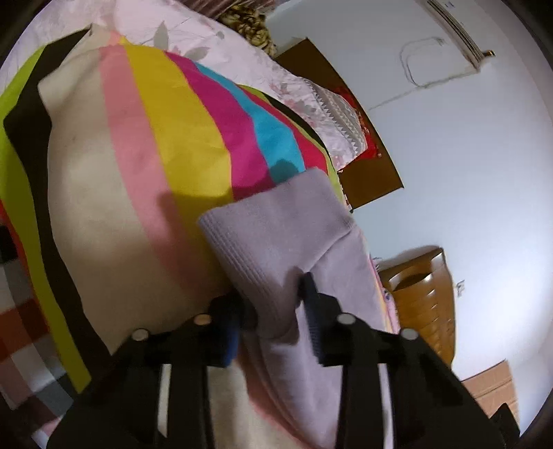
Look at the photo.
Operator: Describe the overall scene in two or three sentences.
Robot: The tilted view shows a bed-like surface with a multicolored striped cover, and a dark gripper reaching in from the bottom toward a piece of lilac-grey fabric. Patterned fabric lies farther back, and brown wooden furniture stands against a pale wall.
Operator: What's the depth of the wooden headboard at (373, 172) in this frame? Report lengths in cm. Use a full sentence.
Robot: The camera's distance to the wooden headboard at (373, 172) comes out to 148cm.
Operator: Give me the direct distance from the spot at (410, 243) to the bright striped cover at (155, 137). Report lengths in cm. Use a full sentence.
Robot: The segment joining the spot at (410, 243) and the bright striped cover at (155, 137) has a length of 189cm.
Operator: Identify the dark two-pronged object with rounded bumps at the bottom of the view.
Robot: It is the gripper, with its two dark fingers reaching into the view.
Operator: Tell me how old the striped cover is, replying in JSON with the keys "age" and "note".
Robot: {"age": null, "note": "The cover's age can't be told from the photo."}
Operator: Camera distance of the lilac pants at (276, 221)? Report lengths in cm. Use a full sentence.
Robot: Looking through the camera, the lilac pants at (276, 221) are about 13cm away.
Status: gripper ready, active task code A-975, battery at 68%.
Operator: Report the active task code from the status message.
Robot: The active task code is A-975.
